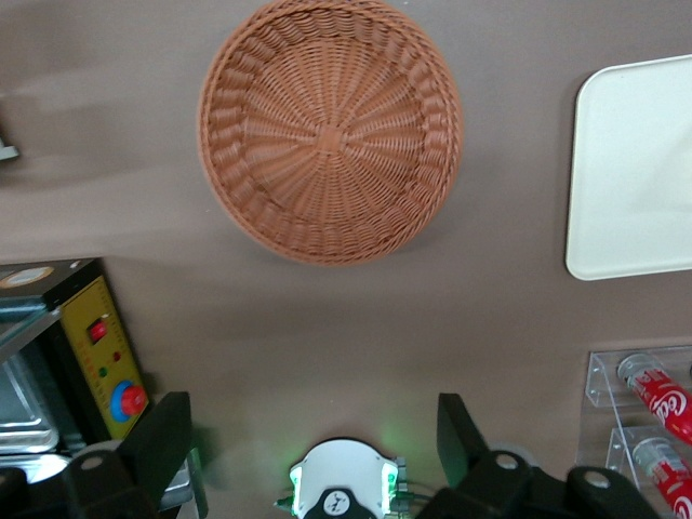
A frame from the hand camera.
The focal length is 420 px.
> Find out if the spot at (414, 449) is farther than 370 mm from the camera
yes
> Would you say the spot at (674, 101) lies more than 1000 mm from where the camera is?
no
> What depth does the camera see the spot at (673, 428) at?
Somewhere near 528 mm.
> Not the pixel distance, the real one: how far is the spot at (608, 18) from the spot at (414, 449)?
~659 mm
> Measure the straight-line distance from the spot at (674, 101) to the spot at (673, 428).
Around 400 mm.
